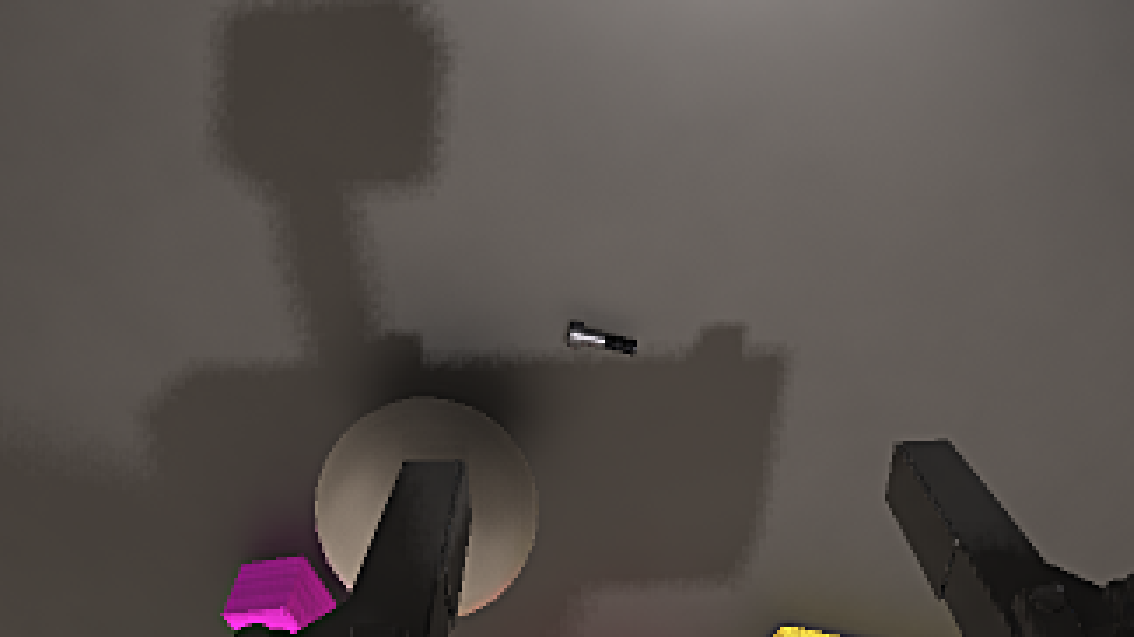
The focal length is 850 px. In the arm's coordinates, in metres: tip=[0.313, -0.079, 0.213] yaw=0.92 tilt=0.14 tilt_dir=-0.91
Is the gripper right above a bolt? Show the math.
Bolt: pixel (600, 337)
Spot straight below the gripper: (651, 201)
Error right in the image ≈ -0.015 m
Error up in the image ≈ -0.040 m
Image right, in the arm's axes = (cos(yaw), sin(yaw)) = (cos(0.92), sin(0.92)) = (0.606, 0.796)
Image up, in the arm's axes = (-sin(yaw), cos(yaw)) = (-0.796, 0.606)
Move = error right · image right + error up · image up = -0.015 · (0.606, 0.796) + (-0.040) · (-0.796, 0.606) = (0.023, -0.036) m
Goal = tip + move = (0.313, -0.079) + (0.023, -0.036) = (0.336, -0.115) m
Distance to move = √(0.023² + (-0.036)²) = 0.043 m
Lined up (within 0.02 m)? 0.043 ≥ 0.02, so no
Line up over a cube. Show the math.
Cube: pixel (278, 596)
Spot straight below the gripper: (651, 201)
Error right in the image ≈ -0.134 m
Error up in the image ≈ -0.140 m
Image right, in the arm's axes = (cos(yaw), sin(yaw)) = (cos(0.92), sin(0.92)) = (0.606, 0.796)
Image up, in the arm's axes = (-sin(yaw), cos(yaw)) = (-0.796, 0.606)
Move = error right · image right + error up · image up = -0.134 · (0.606, 0.796) + (-0.140) · (-0.796, 0.606) = (0.030, -0.192) m
Goal = tip + move = (0.313, -0.079) + (0.030, -0.192) = (0.343, -0.271) m
Distance to move = √(0.030² + (-0.192)²) = 0.194 m
Lined up already (within 0.02 m)? 0.194 ≥ 0.02, so no
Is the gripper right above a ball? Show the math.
Ball: pixel (432, 435)
Spot straight below the gripper: (651, 201)
Error right in the image ≈ -0.060 m
Error up in the image ≈ -0.050 m
Image right, in the arm's axes = (cos(yaw), sin(yaw)) = (cos(0.92), sin(0.92)) = (0.606, 0.796)
Image up, in the arm's axes = (-sin(yaw), cos(yaw)) = (-0.796, 0.606)
Move = error right · image right + error up · image up = -0.060 · (0.606, 0.796) + (-0.050) · (-0.796, 0.606) = (0.003, -0.078) m
Goal = tip + move = (0.313, -0.079) + (0.003, -0.078) = (0.316, -0.157) m
Distance to move = √(0.003² + (-0.078)²) = 0.078 m
Lined up (within 0.02 m)? 0.078 ≥ 0.02, so no
